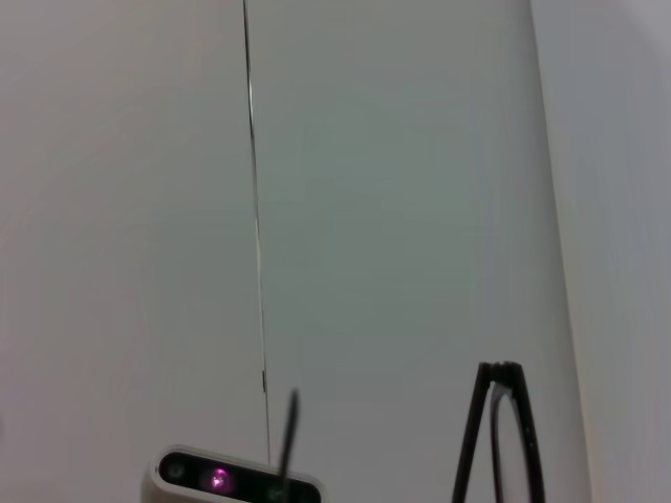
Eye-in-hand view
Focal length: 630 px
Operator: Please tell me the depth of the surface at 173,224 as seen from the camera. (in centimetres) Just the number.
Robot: 74.8
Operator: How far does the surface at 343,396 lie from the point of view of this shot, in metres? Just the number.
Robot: 0.742
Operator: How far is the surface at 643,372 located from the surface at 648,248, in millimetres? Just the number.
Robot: 134
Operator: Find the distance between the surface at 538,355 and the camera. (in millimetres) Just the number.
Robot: 797
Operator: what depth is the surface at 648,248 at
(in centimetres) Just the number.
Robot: 68.1
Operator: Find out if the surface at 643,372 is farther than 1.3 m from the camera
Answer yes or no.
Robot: no
